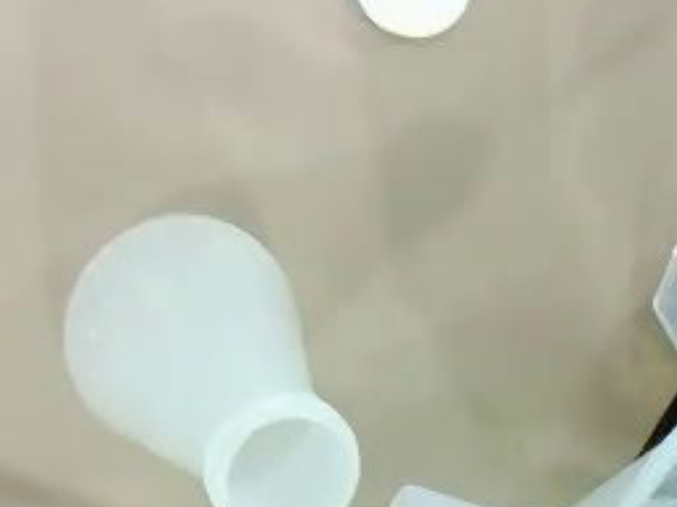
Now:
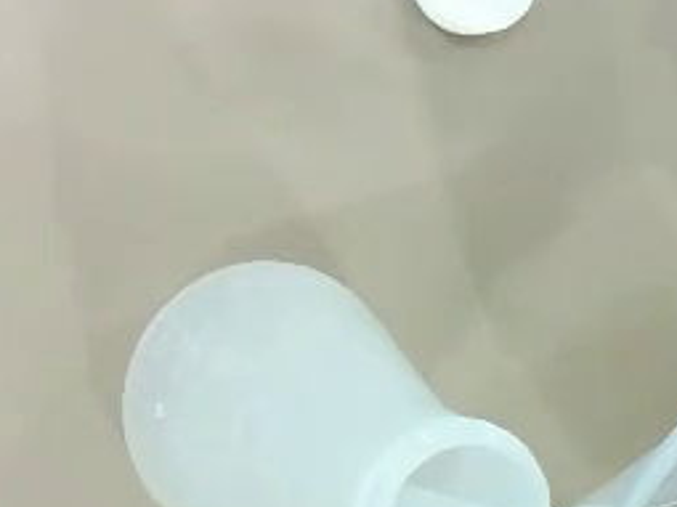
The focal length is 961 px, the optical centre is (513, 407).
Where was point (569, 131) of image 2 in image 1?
[482, 126]
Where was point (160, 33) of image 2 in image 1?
[134, 13]
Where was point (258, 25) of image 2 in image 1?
[219, 12]
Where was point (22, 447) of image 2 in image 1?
out of view
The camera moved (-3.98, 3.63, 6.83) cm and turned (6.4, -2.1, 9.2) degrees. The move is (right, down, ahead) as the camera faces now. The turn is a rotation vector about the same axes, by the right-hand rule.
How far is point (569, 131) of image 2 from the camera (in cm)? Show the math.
Same point in image 1: (482, 126)
Lens distortion: too large to triangulate
Estimated depth ≈ 40.6 cm
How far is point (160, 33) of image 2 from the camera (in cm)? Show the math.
Same point in image 1: (134, 13)
Lens distortion: too large to triangulate
Estimated depth ≈ 31.1 cm
